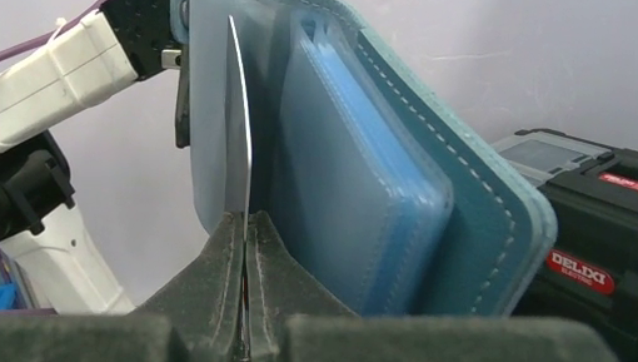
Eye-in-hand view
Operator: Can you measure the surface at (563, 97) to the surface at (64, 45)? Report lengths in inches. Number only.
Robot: 27.9
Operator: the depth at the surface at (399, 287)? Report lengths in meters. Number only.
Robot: 0.097
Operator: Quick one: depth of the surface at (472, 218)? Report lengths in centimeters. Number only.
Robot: 8.8
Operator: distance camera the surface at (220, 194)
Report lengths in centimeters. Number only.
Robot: 16.8
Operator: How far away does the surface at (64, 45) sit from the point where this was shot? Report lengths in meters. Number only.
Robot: 0.357
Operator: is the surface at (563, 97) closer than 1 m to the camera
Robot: Yes.
